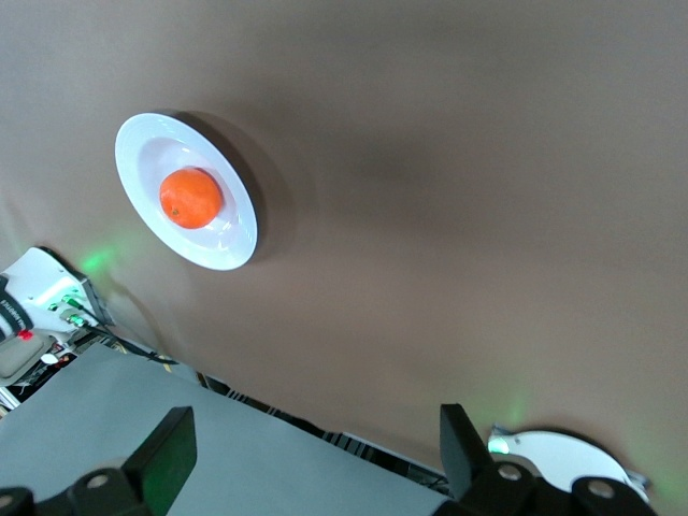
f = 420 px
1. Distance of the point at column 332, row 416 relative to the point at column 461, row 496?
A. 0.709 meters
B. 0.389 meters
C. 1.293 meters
A
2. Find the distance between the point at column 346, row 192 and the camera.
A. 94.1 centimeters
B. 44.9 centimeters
B
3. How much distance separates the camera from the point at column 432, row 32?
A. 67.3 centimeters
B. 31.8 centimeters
B
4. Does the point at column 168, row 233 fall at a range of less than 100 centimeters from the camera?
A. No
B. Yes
B
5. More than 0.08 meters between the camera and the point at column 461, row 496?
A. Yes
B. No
A
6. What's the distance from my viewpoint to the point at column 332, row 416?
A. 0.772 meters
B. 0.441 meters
A
